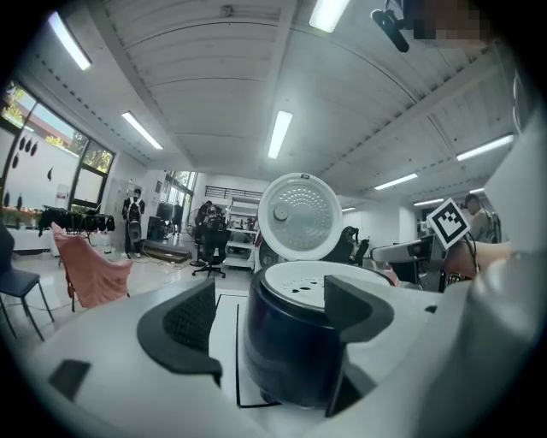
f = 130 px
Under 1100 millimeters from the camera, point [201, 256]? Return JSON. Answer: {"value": false}
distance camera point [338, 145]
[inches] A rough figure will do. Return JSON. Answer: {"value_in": 94}
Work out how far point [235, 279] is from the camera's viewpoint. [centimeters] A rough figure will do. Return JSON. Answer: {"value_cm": 256}
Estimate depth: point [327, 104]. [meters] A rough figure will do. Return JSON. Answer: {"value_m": 1.49}
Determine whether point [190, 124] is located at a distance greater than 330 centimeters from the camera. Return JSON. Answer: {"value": false}
